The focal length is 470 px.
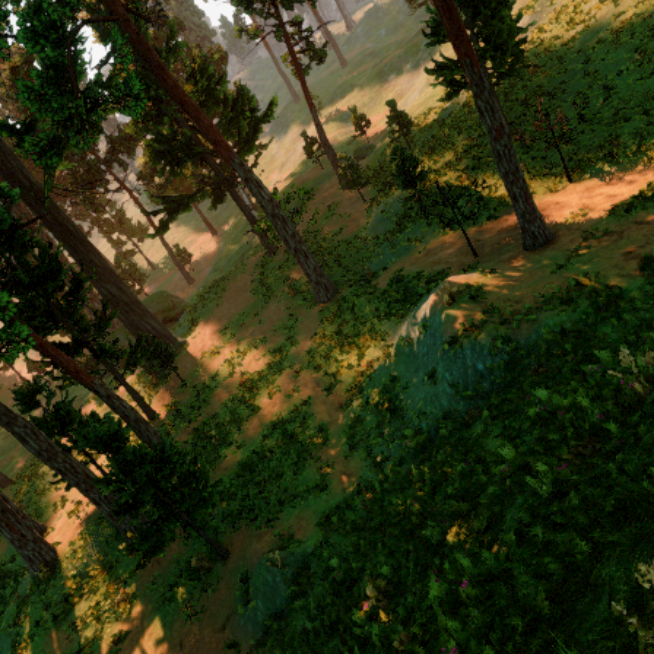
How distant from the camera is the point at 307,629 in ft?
37.6

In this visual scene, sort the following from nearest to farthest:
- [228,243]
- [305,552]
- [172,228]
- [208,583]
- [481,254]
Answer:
[305,552] → [208,583] → [481,254] → [228,243] → [172,228]

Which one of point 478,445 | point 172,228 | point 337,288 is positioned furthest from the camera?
point 172,228

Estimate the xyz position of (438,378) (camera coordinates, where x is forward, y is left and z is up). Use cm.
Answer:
(1324, -308, -145)

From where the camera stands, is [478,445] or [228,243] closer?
[478,445]

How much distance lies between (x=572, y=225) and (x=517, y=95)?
12862 mm

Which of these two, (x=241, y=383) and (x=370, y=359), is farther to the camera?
(x=241, y=383)

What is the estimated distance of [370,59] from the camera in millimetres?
62927

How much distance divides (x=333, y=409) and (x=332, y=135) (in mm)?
39030

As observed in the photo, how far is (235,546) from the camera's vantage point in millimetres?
14966

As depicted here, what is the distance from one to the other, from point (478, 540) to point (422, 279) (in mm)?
13224

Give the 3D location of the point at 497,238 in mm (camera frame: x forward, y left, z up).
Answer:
(18206, -6421, 3356)

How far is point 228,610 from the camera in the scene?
1331 cm

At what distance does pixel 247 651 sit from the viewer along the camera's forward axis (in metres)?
12.2

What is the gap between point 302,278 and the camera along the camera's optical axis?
28.9 metres

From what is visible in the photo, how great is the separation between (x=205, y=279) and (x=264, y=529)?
112 feet

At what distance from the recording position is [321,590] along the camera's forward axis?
12.1m

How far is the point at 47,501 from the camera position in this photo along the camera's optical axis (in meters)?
23.3

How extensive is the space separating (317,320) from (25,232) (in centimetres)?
1399

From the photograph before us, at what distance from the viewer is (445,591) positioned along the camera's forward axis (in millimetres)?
6617

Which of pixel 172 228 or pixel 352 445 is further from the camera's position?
pixel 172 228

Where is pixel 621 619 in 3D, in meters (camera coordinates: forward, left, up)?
(3.61, -2.19, -2.19)

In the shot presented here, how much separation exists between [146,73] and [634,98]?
24.0 metres
